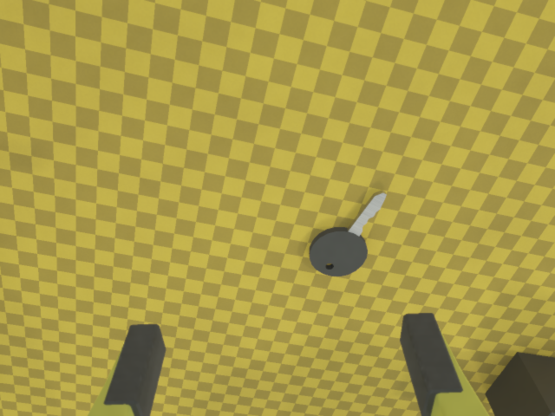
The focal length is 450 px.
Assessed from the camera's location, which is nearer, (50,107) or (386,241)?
(50,107)

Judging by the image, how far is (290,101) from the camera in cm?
17.5

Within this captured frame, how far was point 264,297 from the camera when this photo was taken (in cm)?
23.1

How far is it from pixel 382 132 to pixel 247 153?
0.182 ft

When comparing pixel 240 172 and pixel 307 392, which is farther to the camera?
pixel 307 392

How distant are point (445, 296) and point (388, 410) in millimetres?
99

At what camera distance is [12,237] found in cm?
20.8

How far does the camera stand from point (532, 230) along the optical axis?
210mm

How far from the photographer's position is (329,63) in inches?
6.57

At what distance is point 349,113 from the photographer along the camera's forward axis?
0.18 m

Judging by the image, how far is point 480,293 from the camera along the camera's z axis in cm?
23.2

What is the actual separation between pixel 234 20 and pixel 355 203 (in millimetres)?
91

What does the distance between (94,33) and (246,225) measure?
9.8 cm

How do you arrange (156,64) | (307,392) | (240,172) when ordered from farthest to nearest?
(307,392)
(240,172)
(156,64)

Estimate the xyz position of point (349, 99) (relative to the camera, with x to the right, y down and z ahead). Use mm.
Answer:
(28, -42, 174)

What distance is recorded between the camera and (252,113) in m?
0.18

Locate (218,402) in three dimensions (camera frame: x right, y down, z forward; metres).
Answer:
(-0.036, 0.120, 0.279)
